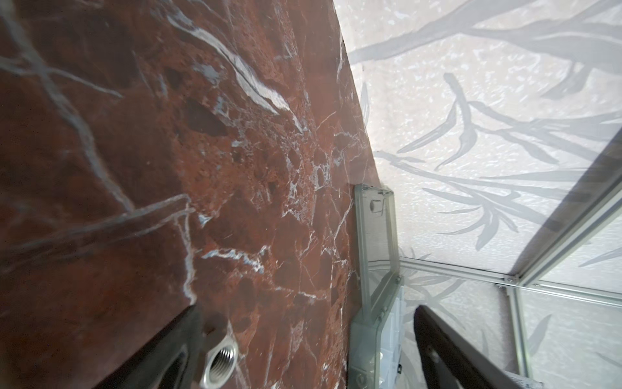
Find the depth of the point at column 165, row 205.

The depth is 4.1 inches.

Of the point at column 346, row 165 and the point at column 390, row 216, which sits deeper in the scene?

Probably the point at column 390, row 216.

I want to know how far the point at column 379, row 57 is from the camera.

Close to 13.1 inches.

